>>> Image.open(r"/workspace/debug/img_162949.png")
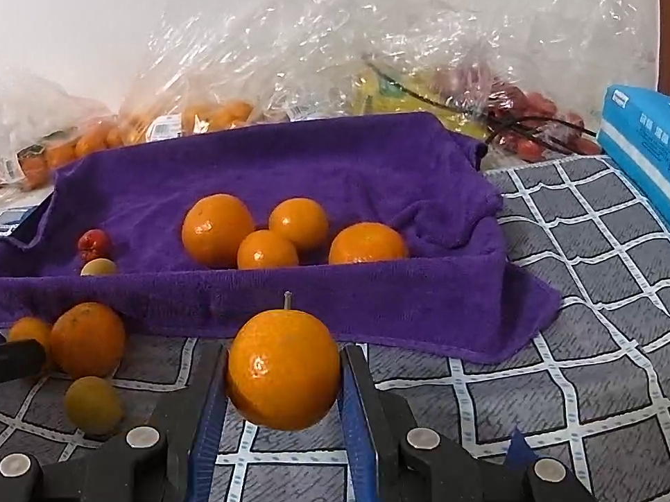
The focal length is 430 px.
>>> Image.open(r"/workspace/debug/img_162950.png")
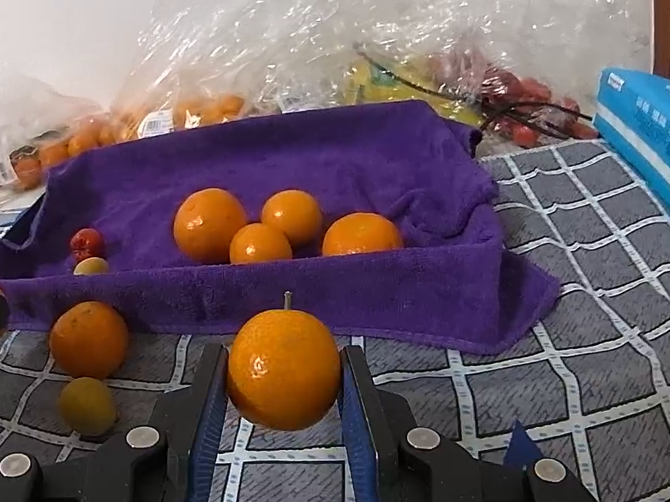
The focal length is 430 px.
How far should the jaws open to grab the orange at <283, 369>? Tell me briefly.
About 2.9 centimeters across.

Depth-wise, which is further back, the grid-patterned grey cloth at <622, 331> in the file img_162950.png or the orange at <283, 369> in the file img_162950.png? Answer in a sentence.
The grid-patterned grey cloth is further.

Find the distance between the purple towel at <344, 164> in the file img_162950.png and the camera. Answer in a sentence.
The camera is 32.4 centimeters from the purple towel at <344, 164> in the file img_162950.png.

